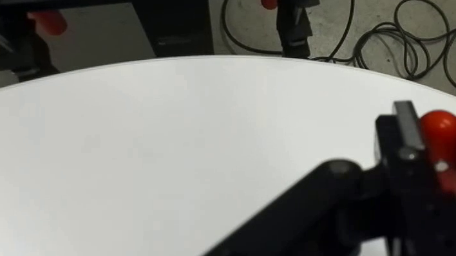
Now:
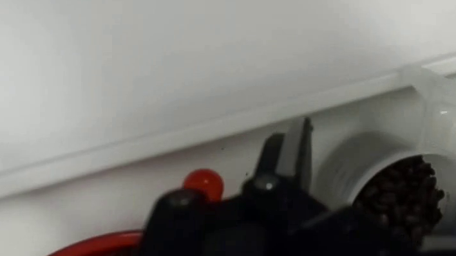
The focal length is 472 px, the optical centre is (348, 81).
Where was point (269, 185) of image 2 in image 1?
on the gripper
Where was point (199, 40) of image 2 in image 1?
[214, 220]
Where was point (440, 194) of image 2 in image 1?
out of view
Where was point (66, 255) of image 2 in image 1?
out of view
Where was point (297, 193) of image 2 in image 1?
on the gripper
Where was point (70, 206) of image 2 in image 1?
out of view
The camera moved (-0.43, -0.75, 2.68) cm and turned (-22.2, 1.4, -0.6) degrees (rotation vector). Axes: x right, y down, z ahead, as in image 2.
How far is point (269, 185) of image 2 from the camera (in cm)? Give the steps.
Same point in image 1: it moves with the camera, so can't triangulate
Depth ~ 11.2 cm
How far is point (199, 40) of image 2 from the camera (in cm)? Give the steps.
Same point in image 1: (214, 220)
Lens distortion: small
With the camera's turn undone = (214, 220) rotated by (22.2, -1.4, 0.6) degrees = (206, 32)
Disparity in y = 32 - 40 = -8 px, too small to triangulate
Depth ~ 28.5 cm
